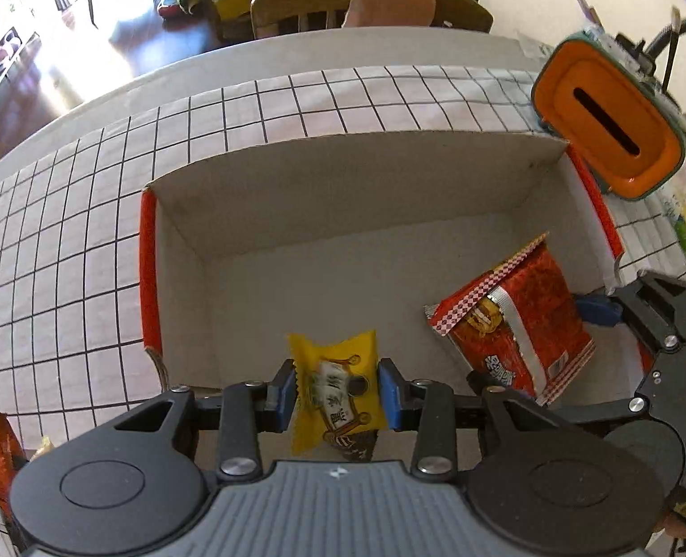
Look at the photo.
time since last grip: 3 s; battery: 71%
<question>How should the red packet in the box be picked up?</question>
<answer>Grip it gently so the wrapper doesn't tear and the contents don't get crushed.</answer>
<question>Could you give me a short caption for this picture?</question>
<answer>Gripper reaching for packets in a box</answer>
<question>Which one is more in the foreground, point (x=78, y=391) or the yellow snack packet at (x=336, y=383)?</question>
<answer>The yellow snack packet at (x=336, y=383) is the nearer one.</answer>
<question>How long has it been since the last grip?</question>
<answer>It has been 3 seconds since the last grip.</answer>
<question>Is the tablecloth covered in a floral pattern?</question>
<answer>No, it has a grid pattern.</answer>
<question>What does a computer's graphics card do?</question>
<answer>It processes and renders the images that are shown on the screen.</answer>
